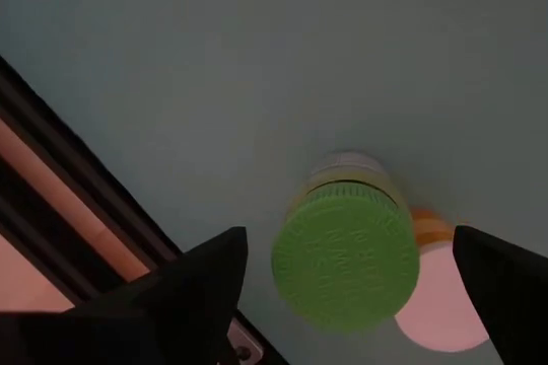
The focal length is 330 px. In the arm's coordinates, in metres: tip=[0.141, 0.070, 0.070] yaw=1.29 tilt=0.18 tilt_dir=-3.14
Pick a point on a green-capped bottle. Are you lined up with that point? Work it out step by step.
Green-capped bottle: at (346, 254)
Spot straight below the gripper: (352, 243)
Error right in the image ~ -0.002 m
Error up in the image ~ 0.000 m
Image right, in the arm's axes = (cos(yaw), sin(yaw)) = (cos(1.29), sin(1.29)) = (0.277, 0.961)
Image up, in the arm's axes = (-sin(yaw), cos(yaw)) = (-0.961, 0.277)
Move = error right * image right + error up * image up = -0.002 * (0.277, 0.961) + 0.000 * (-0.961, 0.277) = (-0.001, -0.002) m
Target = tip + move = (0.141, 0.070) + (-0.001, -0.002) = (0.140, 0.068) m
Length of the move = sqrt((-0.001)**2 + (-0.002)**2) = 0.002 m
Lined up (within 0.02 m)? 0.002 < 0.02, so yes
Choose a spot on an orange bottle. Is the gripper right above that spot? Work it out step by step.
Orange bottle: at (435, 295)
Spot straight below the gripper: (352, 243)
Error right in the image ~ 0.036 m
Error up in the image ~ -0.030 m
Image right, in the arm's axes = (cos(yaw), sin(yaw)) = (cos(1.29), sin(1.29)) = (0.277, 0.961)
Image up, in the arm's axes = (-sin(yaw), cos(yaw)) = (-0.961, 0.277)
Move = error right * image right + error up * image up = 0.036 * (0.277, 0.961) + (-0.030) * (-0.961, 0.277) = (0.039, 0.026) m
Target = tip + move = (0.141, 0.070) + (0.039, 0.026) = (0.180, 0.096) m
Length of the move = sqrt(0.039**2 + 0.026**2) = 0.047 m
Lined up (within 0.02 m)? 0.047 >= 0.02, so no
